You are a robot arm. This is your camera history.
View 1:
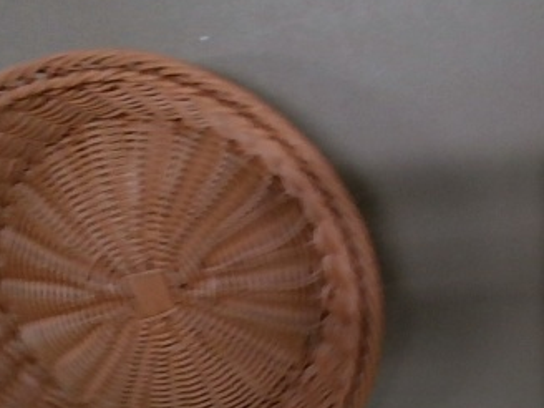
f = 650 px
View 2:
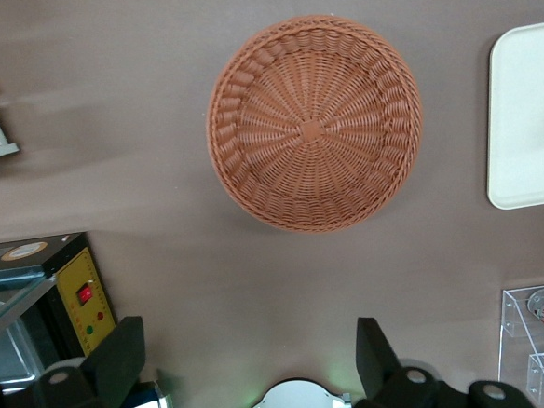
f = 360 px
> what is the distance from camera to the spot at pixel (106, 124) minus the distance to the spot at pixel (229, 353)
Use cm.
about -13.2 cm
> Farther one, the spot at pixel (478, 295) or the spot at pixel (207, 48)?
the spot at pixel (478, 295)
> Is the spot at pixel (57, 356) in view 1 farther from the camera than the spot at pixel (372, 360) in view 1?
yes
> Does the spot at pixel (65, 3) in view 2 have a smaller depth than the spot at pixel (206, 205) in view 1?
no
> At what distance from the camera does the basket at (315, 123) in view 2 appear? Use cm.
about 53.3 cm
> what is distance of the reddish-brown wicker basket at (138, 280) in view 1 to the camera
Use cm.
about 43.4 cm
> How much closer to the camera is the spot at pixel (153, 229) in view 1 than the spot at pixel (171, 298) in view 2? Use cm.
22.8 cm
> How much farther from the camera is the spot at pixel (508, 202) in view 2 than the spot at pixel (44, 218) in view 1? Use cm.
13.3 cm
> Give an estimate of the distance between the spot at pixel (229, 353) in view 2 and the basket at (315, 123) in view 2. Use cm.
about 45.6 cm
